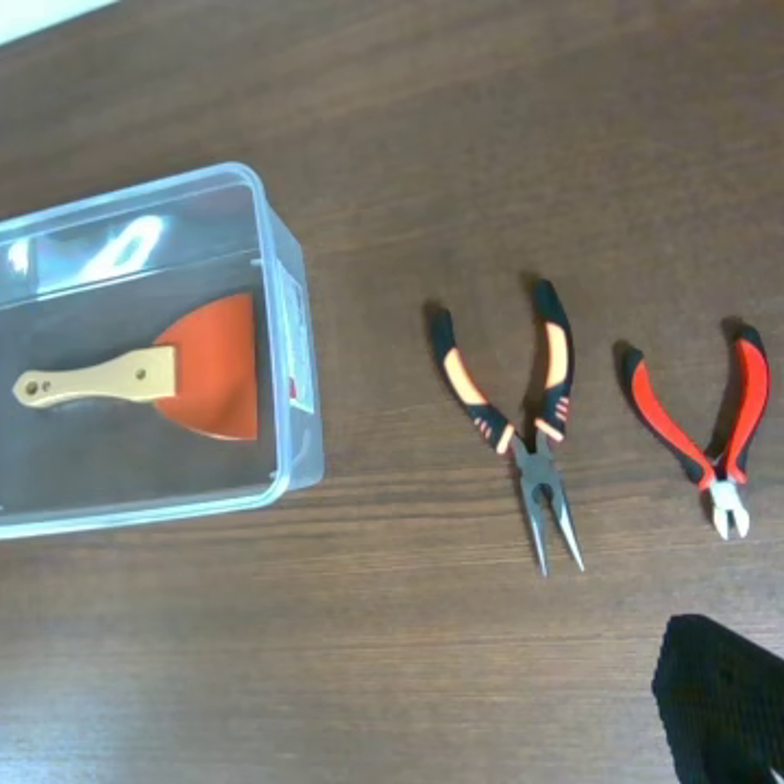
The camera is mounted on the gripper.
Question: In this picture, the pliers seen at (543, 482) is left of the gripper or right?
Answer: right

Question: Give the horizontal offset in the image from the fingertips to the tan handle seen at (136, 377). Give it in metres.
Answer: left 0.124

Question: How far must you still advance to be level with the red-and-black handle seen at (493, 425), in metres?
Answer: 0.289

